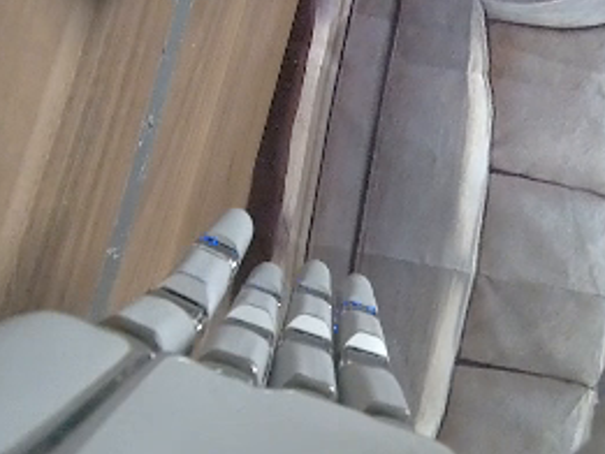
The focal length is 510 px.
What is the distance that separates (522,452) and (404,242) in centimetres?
24.2

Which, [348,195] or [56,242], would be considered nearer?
[56,242]

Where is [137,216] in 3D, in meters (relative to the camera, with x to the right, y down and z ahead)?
(-0.083, -0.003, 0.294)

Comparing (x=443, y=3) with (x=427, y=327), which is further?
(x=443, y=3)

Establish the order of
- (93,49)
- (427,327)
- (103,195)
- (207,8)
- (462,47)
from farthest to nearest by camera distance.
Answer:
1. (462,47)
2. (427,327)
3. (207,8)
4. (103,195)
5. (93,49)

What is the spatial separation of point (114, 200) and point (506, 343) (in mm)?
397

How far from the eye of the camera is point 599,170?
508 millimetres

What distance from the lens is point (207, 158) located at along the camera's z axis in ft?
1.289

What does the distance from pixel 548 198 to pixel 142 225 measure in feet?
1.292

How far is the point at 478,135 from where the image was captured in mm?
523

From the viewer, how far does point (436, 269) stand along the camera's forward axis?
0.505 m

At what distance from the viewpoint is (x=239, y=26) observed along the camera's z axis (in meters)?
0.400

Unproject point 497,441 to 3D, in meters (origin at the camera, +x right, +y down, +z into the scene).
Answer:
(0.205, 0.209, 0.498)

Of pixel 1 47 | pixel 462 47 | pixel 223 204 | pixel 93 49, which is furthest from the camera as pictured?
pixel 462 47

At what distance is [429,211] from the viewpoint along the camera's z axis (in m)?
0.513

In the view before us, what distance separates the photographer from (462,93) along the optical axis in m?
0.539

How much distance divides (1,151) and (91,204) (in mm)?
62

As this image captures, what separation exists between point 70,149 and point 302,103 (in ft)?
1.188

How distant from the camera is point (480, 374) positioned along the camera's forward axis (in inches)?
19.90

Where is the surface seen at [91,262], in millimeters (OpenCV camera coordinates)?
(-92, 17, 255)

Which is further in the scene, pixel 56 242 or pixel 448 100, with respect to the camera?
pixel 448 100

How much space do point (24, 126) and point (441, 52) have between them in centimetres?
45.9

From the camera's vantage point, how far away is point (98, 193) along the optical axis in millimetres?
248
